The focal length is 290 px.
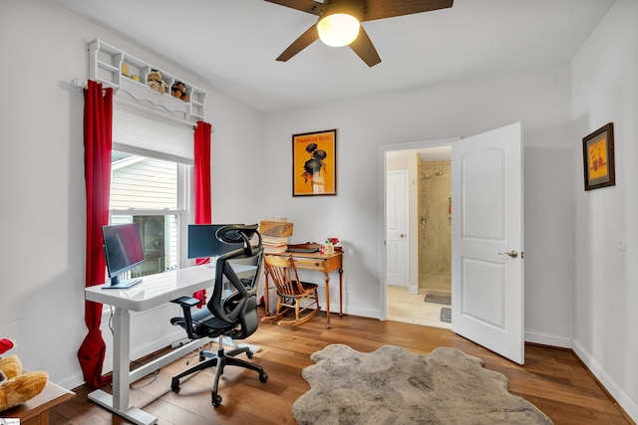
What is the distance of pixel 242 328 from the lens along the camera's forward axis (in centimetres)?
210

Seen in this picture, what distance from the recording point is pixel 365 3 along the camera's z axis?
161cm

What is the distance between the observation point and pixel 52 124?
6.71ft

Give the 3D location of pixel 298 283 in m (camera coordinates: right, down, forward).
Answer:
(-0.23, 0.81, 3.34)

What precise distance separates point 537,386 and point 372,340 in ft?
4.46

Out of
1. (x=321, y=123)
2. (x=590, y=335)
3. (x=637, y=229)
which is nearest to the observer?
(x=637, y=229)

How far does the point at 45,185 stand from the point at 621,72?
4.04 metres

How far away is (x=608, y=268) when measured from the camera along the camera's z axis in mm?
2154

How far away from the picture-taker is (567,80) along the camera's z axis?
282 centimetres

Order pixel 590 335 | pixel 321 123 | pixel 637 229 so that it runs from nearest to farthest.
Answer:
1. pixel 637 229
2. pixel 590 335
3. pixel 321 123

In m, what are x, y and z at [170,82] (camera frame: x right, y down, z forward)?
(-1.43, -1.26, 2.81)

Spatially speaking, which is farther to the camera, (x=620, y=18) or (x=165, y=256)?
(x=165, y=256)

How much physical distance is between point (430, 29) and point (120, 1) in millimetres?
2291

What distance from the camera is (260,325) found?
340 cm

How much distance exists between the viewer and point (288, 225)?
3848 mm

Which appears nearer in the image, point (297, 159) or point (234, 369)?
point (234, 369)

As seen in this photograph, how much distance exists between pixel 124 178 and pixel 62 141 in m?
0.51

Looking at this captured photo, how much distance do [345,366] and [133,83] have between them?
3007mm

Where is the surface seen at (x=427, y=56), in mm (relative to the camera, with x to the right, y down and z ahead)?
(1016, -1470, 2738)

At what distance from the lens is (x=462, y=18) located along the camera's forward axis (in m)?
2.20

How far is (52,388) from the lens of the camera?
1.20 metres

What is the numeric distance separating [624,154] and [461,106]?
1569 mm
